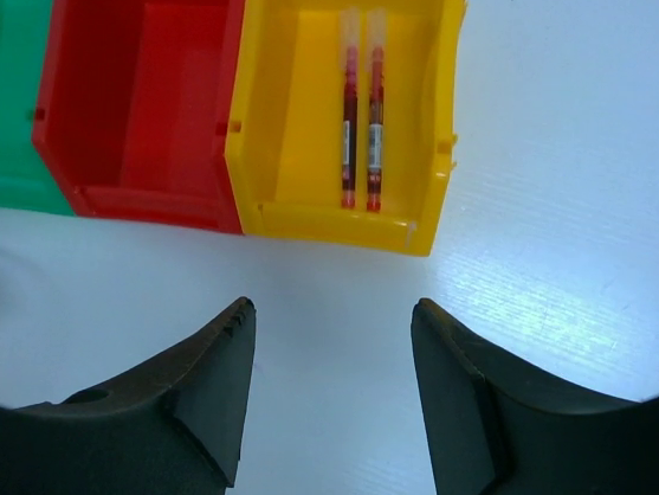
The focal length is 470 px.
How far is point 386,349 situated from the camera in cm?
31.1

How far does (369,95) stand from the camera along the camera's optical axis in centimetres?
31.6

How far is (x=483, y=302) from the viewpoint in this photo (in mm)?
304

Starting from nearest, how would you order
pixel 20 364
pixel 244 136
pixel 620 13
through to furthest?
pixel 244 136, pixel 620 13, pixel 20 364

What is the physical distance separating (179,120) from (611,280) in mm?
314

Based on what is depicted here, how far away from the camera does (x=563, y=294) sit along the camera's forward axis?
298 millimetres

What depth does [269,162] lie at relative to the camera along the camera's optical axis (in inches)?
11.73

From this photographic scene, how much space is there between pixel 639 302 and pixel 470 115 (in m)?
0.163

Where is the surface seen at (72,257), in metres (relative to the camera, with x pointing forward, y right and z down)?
(0.345, -0.189, 0.007)

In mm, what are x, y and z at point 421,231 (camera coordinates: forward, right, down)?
(270, 54, -9)

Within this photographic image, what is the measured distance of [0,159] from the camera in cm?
35.3

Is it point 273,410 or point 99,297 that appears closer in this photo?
point 273,410

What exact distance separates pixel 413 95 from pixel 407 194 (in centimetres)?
6.9

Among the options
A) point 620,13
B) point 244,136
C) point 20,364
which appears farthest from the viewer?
point 20,364

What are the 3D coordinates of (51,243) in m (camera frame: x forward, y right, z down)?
(0.348, -0.207, -0.003)

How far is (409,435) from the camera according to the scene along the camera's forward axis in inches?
12.03

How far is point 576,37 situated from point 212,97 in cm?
25.6

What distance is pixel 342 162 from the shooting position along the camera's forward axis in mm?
315

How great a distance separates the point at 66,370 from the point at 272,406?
0.155 m

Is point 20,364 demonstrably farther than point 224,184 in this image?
Yes

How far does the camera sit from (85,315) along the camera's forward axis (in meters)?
0.341

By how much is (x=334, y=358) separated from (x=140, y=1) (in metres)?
0.290

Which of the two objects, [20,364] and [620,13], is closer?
[620,13]
